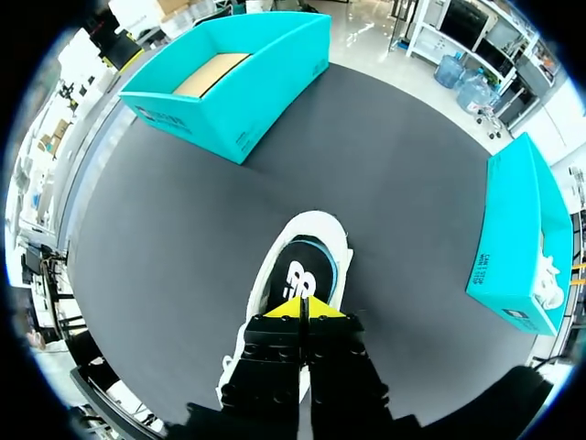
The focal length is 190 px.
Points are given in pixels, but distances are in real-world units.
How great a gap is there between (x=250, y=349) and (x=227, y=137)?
227 millimetres

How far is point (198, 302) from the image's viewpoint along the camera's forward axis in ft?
0.777

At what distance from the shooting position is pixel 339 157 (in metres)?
0.269

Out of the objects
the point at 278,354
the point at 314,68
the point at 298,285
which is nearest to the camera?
the point at 278,354

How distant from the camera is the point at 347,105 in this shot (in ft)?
0.947

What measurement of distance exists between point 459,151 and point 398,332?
1.130ft

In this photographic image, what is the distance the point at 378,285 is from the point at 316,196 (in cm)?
14.6

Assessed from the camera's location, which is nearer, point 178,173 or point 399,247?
point 399,247

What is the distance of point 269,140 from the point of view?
0.279 meters

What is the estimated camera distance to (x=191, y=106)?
14.7 cm

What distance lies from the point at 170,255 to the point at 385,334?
344 millimetres

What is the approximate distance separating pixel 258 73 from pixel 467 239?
392 millimetres

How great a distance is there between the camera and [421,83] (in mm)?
1269

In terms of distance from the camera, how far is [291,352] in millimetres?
63

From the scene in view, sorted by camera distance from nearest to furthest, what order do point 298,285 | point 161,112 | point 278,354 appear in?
point 278,354 < point 298,285 < point 161,112

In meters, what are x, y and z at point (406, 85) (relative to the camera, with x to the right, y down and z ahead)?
(0.933, -1.303, 1.257)

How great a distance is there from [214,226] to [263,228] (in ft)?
0.245

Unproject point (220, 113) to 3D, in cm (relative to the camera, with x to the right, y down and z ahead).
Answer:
(-9.3, -12.3, 16.9)

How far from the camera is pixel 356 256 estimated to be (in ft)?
0.793

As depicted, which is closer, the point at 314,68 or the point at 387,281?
the point at 387,281

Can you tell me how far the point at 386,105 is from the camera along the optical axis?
288 millimetres

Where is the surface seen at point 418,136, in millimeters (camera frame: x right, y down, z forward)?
(202, -160, 274)

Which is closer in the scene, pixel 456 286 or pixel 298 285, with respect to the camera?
pixel 298 285
